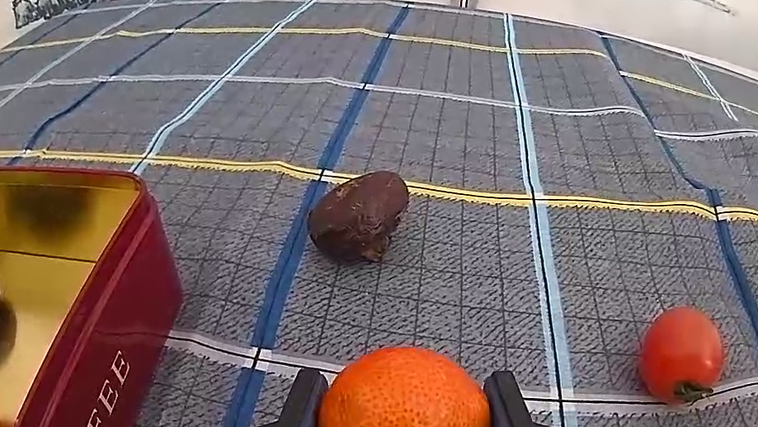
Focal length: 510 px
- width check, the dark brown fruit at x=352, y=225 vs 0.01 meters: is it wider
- Yep.
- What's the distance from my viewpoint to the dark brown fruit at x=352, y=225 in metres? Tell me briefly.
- Its depth is about 0.188 meters.
